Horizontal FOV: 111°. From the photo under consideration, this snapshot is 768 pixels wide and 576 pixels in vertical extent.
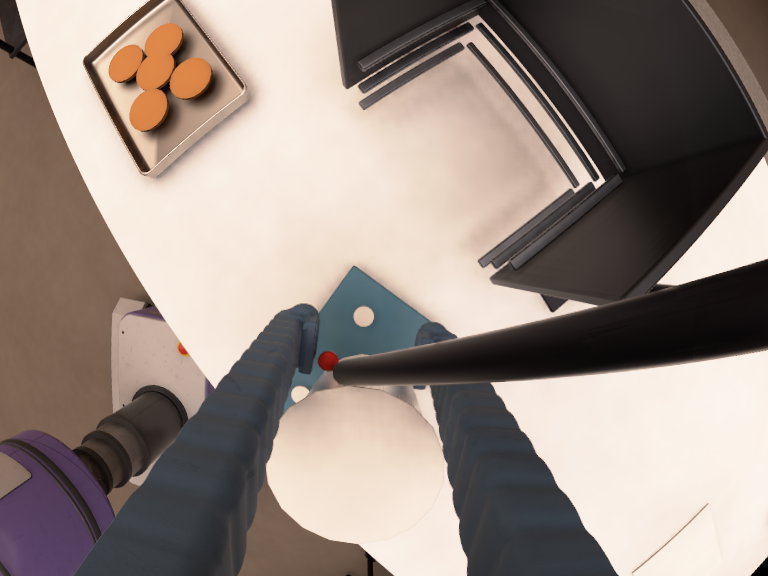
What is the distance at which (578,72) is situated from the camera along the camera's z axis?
0.858 feet

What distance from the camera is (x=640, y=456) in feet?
1.426

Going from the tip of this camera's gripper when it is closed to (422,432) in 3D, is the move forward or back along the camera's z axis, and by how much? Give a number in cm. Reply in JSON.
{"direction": "back", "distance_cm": 10.2}

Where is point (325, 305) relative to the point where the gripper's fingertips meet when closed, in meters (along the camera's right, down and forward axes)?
(-0.044, -0.026, 0.091)

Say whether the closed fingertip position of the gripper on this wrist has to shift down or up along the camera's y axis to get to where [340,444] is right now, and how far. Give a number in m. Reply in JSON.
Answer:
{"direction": "down", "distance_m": 0.039}

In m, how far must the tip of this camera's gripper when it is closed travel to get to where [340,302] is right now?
0.100

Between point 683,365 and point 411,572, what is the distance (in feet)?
1.511

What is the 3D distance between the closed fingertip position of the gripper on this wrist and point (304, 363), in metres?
0.054

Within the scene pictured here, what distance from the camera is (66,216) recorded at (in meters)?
1.143

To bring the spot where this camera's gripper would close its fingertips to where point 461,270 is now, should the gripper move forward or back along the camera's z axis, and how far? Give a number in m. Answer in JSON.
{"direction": "forward", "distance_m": 0.106}

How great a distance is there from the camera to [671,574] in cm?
45.7

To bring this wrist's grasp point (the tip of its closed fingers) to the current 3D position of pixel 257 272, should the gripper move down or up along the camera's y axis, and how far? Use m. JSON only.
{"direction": "up", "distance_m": 0.060}

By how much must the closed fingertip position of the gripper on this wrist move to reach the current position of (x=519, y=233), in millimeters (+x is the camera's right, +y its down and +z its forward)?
(146, -97, 70)

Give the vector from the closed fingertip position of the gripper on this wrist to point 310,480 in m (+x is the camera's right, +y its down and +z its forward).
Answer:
(-0.026, 0.062, -0.102)

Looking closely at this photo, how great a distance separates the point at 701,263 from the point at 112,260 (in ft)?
5.160

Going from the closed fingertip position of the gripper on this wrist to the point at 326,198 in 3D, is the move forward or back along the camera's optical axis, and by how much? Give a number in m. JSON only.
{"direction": "forward", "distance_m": 0.095}

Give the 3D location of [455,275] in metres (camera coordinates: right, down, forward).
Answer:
(0.074, -0.013, 0.406)

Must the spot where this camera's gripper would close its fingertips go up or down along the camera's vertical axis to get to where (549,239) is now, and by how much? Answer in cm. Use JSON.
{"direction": "up", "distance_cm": 8.1}

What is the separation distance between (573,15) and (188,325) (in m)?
0.462

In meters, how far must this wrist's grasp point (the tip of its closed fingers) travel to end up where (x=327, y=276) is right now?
0.123
